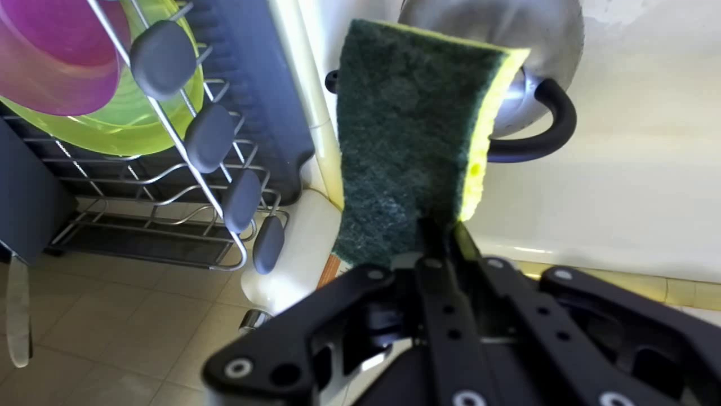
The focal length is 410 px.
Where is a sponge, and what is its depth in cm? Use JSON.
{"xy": [424, 79], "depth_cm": 13.6}
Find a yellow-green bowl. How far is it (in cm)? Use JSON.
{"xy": [121, 130], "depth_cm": 38.2}
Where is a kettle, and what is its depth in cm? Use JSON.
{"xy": [537, 24], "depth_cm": 35.9}
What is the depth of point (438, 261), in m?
0.128
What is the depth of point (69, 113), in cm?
31.4
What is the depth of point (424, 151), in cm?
14.8
